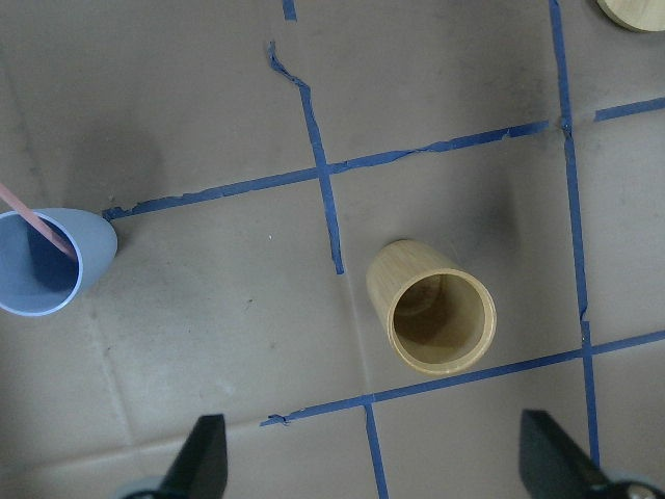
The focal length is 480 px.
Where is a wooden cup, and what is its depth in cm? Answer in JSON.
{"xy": [434, 311], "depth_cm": 45.2}
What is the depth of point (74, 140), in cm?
43.1
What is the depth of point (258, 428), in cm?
49.8
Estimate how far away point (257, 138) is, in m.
0.44
